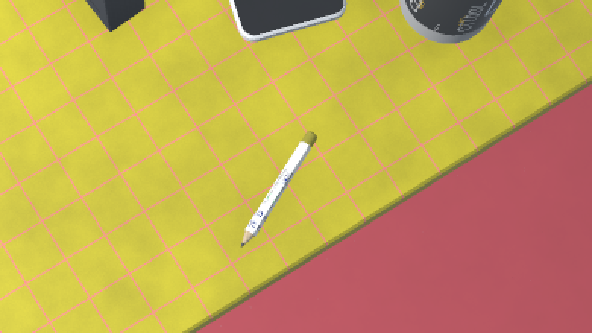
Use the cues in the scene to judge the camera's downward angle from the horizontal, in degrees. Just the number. 74
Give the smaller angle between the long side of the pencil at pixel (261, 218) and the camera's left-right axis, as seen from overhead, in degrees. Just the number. 59
